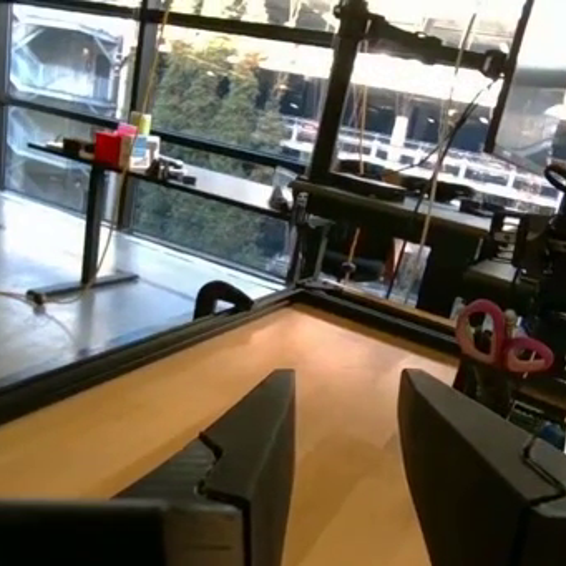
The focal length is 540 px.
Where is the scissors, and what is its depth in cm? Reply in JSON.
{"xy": [512, 346], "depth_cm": 42.1}
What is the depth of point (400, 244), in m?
1.098
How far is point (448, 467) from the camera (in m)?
0.079
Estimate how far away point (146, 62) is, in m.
3.703
